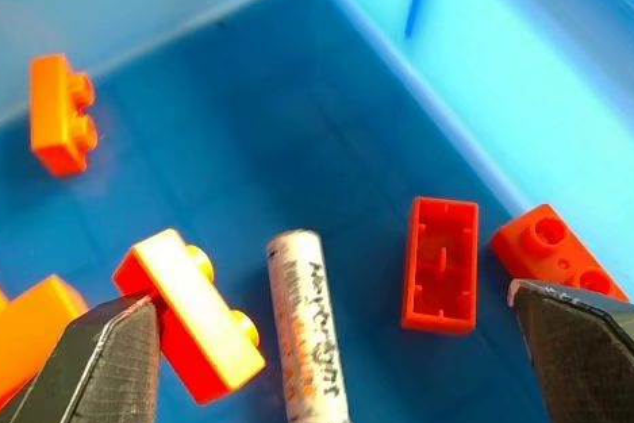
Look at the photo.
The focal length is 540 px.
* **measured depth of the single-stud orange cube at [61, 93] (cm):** 15.0
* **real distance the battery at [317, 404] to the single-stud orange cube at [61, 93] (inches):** 4.3
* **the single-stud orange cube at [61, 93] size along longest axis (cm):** 3.5
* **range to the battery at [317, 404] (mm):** 116
